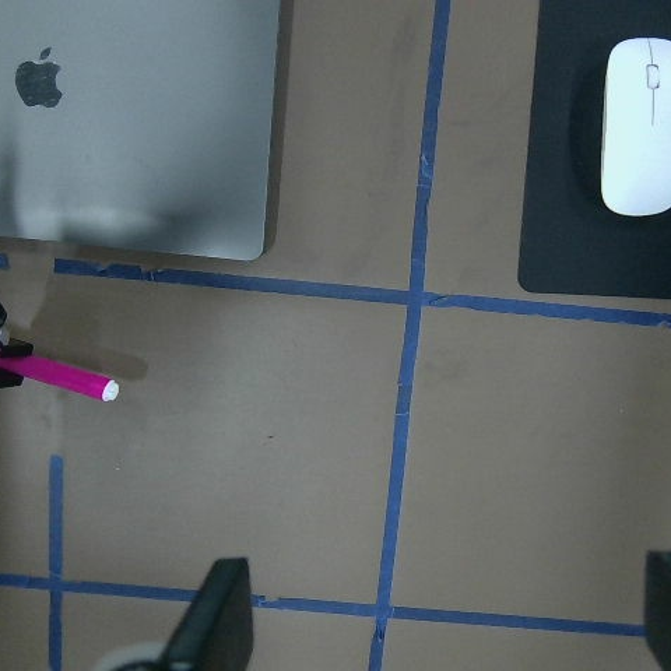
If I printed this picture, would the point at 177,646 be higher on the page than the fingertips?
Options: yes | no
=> no
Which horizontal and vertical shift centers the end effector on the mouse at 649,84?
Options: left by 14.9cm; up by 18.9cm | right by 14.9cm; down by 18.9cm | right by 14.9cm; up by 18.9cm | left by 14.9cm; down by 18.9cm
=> right by 14.9cm; up by 18.9cm
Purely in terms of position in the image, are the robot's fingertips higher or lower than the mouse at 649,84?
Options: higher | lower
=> lower
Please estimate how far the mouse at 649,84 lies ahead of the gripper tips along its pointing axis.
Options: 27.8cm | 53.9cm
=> 27.8cm
